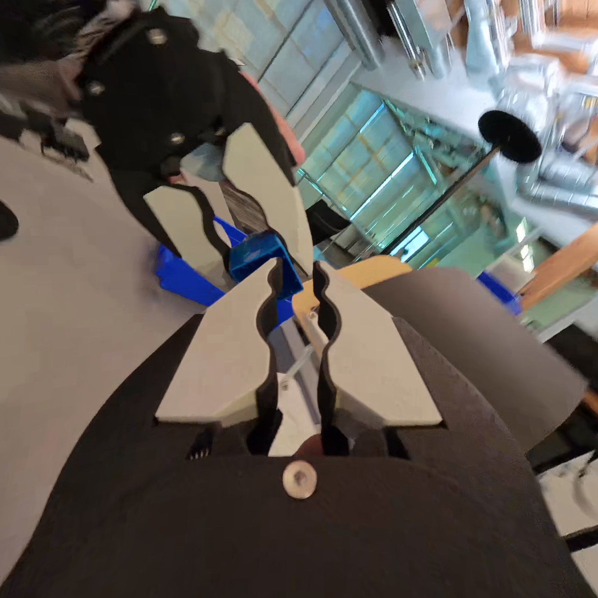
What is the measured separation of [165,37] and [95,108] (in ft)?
0.16

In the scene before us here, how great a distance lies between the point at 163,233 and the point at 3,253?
13.19 inches

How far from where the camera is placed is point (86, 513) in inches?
1.95

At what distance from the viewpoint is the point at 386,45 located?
410.1 cm

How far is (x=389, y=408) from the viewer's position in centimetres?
6.7

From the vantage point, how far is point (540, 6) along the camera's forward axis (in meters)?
2.10

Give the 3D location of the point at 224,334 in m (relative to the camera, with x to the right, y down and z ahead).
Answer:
(-0.023, 0.011, 0.087)

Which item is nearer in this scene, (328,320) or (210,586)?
(210,586)

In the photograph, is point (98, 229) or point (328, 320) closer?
point (328, 320)

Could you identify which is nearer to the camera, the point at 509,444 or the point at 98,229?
the point at 509,444

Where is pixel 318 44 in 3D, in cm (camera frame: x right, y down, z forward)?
(30.8, -406.4, 427.8)

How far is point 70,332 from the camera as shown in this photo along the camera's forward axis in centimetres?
33.3

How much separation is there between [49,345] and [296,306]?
1.013 ft

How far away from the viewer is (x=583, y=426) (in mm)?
1134

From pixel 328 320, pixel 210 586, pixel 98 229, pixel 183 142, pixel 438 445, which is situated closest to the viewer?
pixel 210 586

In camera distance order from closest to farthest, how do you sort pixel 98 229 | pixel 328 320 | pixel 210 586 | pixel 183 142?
pixel 210 586 < pixel 328 320 < pixel 183 142 < pixel 98 229

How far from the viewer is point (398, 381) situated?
0.241 feet

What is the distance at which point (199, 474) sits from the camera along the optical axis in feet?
0.17

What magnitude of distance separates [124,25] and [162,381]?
0.527ft

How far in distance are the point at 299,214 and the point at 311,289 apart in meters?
0.31

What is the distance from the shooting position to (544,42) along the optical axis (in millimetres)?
2274

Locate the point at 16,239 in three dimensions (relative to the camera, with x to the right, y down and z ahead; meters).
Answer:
(-0.375, -0.079, 0.363)

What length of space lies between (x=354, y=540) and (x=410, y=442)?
2.3 cm
